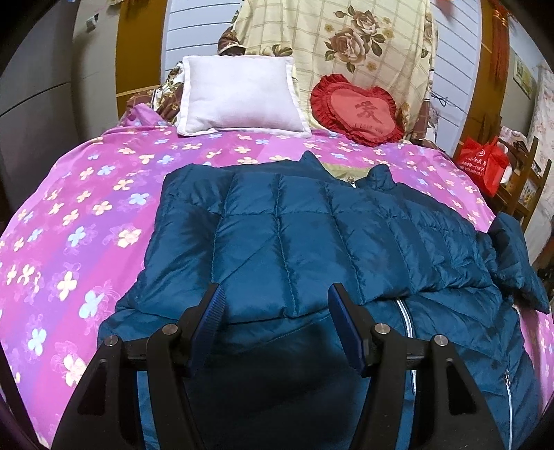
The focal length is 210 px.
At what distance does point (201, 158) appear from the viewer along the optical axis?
401mm

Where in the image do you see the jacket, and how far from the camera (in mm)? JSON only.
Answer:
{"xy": [311, 242], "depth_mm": 191}

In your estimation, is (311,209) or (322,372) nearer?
(322,372)

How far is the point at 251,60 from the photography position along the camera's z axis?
56.8cm

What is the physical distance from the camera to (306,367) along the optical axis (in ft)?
0.42

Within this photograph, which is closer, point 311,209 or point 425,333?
point 425,333

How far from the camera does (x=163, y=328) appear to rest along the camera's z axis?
71 mm

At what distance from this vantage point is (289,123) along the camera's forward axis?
61.0 centimetres

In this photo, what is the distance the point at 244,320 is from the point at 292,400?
0.07 m

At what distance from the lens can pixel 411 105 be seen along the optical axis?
0.69 meters

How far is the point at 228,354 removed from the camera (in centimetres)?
13.0

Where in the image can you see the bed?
[86, 208]

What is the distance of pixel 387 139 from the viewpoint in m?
0.77

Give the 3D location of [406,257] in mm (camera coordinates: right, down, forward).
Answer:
(133, 26, 189)

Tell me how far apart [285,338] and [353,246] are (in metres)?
0.10

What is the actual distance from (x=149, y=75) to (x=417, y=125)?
135.1cm

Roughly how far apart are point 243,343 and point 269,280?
0.175ft

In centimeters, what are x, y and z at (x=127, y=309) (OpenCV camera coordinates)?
(-12.2, 6.3, 13.4)

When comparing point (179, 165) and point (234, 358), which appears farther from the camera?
point (179, 165)

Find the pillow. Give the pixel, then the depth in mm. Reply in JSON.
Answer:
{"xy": [239, 97], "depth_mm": 538}
